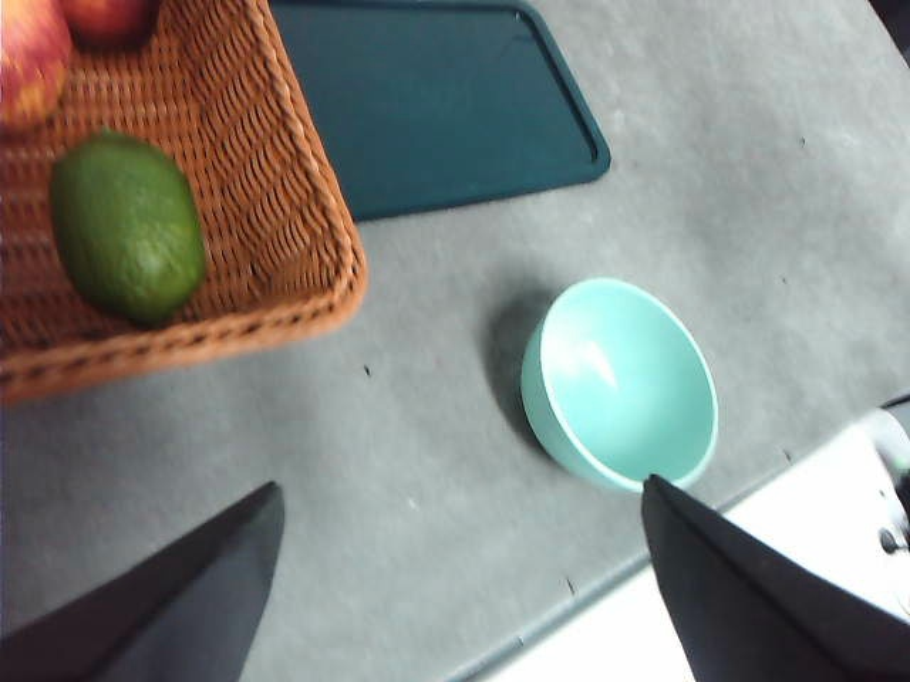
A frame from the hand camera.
1. up or down, tool frame, gripper line to the red apple near (36, 46), how far
Up 9.1 centimetres.
2. What does the arm have to do, in the gripper's frame, to bring its fingertips to the wicker basket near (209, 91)?
Left 13.5 centimetres, up 7.5 centimetres, forward 25.9 centimetres.
3. Distance, please: fingertips to the teal bowl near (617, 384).
30.1 centimetres.
4. Horizontal alignment with the red apple near (36, 46) requires moving which way, left or right?
Left.
